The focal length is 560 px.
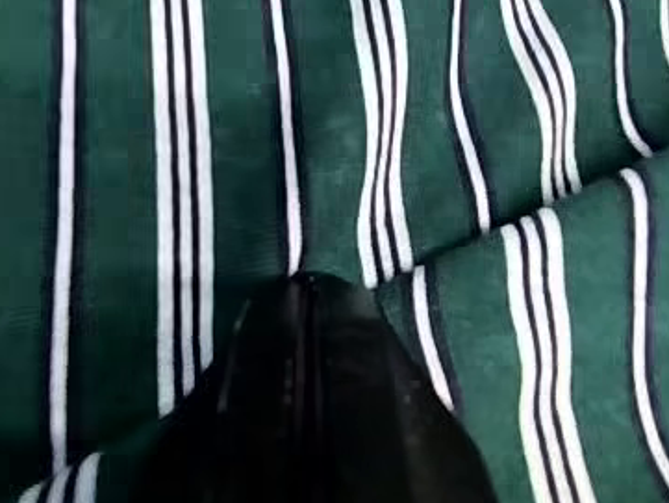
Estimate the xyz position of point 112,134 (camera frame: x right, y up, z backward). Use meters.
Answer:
(-0.040, 0.021, -0.101)

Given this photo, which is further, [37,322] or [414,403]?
[37,322]

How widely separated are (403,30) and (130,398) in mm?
85

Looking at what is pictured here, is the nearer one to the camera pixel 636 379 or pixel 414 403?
pixel 414 403

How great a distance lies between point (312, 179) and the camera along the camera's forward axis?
0.340 ft

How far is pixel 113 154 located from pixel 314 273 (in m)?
0.043

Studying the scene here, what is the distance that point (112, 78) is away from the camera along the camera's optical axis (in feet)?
0.337

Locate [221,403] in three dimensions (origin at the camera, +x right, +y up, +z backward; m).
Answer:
(-0.013, -0.017, -0.063)

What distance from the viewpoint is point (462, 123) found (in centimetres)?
10.9

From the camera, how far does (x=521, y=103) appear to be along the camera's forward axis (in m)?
0.113

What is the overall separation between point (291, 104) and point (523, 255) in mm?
51

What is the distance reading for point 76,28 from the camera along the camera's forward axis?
104 millimetres

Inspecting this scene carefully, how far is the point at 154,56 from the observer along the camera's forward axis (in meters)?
0.105

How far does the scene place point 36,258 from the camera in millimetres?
95

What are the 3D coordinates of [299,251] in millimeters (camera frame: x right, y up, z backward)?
(-6, 0, -98)

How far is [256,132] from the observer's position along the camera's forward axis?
0.105m

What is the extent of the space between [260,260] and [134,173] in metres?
0.028

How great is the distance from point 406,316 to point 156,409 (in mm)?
44

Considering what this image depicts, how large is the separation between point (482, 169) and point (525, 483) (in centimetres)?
5.6

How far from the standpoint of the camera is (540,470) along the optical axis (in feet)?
0.321

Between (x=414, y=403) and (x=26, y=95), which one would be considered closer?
(x=414, y=403)
